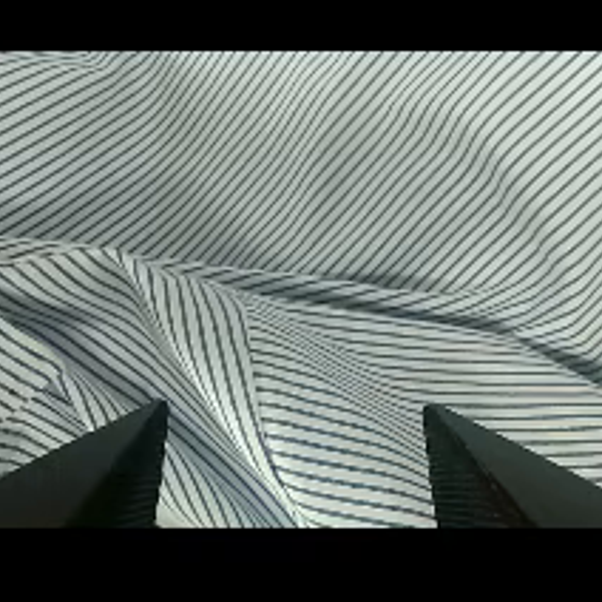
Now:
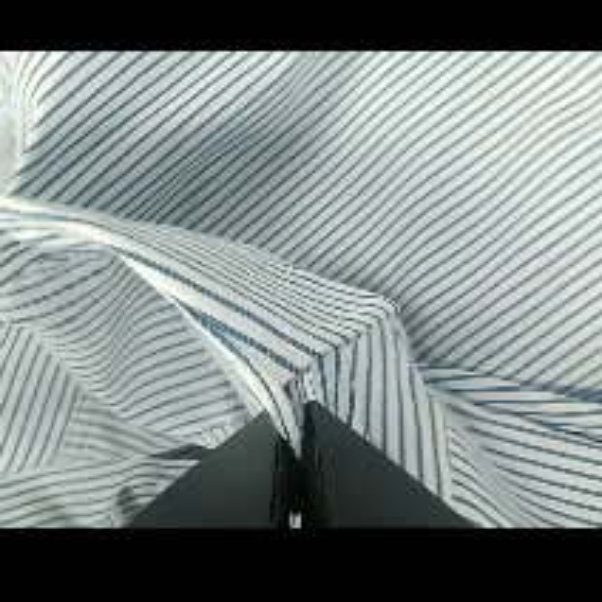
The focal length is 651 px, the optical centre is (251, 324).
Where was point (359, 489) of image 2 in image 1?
on the gripper
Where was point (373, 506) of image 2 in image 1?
on the gripper
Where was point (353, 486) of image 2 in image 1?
on the gripper
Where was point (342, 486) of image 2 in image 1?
on the gripper
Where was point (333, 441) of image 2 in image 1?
on the gripper
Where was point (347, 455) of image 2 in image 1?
on the gripper
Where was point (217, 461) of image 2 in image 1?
on the gripper
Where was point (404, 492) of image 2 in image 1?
on the gripper
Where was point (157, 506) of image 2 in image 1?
on the gripper
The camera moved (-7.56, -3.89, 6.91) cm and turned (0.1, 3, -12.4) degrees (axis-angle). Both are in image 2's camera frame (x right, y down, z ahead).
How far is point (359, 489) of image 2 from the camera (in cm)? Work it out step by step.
Match in image 1: it moves with the camera, so can't triangulate
Depth by eye ≈ 11.4 cm
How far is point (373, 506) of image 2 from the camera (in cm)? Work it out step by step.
Match in image 1: it moves with the camera, so can't triangulate
Depth by eye ≈ 10.7 cm
